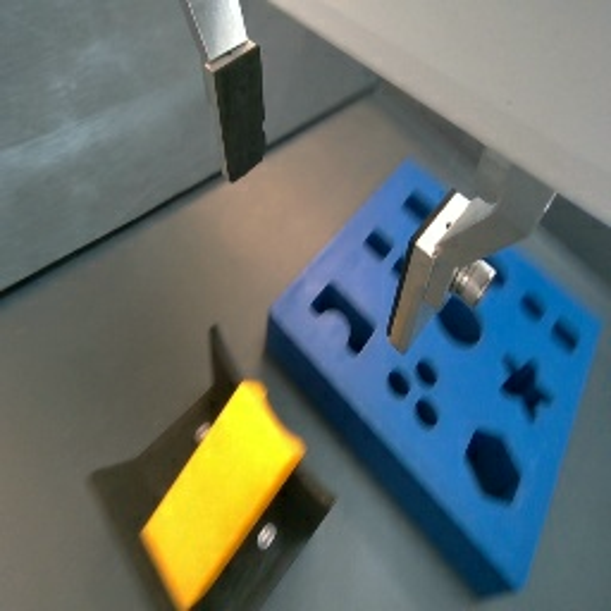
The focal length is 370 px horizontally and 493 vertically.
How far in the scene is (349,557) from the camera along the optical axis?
10.94 inches

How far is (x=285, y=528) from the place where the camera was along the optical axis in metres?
0.273

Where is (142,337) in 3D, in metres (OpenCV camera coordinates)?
(-0.139, 0.022, 0.329)

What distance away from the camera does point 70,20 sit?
0.340 m

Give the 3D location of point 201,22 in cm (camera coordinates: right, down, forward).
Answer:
(-3.4, -7.5, 13.0)

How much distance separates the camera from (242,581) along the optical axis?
255 mm

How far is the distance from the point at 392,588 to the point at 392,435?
0.282ft

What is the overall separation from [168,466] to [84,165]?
0.750ft

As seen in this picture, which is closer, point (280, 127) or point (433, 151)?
point (280, 127)

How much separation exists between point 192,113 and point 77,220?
14.6cm

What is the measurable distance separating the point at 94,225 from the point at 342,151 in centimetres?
30.1

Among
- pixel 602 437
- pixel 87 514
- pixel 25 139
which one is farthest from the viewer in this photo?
pixel 602 437

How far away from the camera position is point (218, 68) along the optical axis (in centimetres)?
13.6

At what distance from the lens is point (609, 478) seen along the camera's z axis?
340 millimetres

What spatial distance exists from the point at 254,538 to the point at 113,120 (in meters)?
0.316

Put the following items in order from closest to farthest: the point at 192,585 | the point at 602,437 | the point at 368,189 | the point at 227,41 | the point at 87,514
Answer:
1. the point at 227,41
2. the point at 192,585
3. the point at 87,514
4. the point at 602,437
5. the point at 368,189

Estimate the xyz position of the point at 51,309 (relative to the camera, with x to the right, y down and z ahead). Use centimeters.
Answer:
(-21.9, 0.2, 32.7)

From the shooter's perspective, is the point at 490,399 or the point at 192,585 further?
the point at 490,399

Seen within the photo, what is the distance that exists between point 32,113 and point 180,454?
10.31 inches

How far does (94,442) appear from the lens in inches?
11.22

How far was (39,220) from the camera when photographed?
332mm

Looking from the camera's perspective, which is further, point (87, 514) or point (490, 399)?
point (490, 399)

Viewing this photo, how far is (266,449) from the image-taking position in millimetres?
218
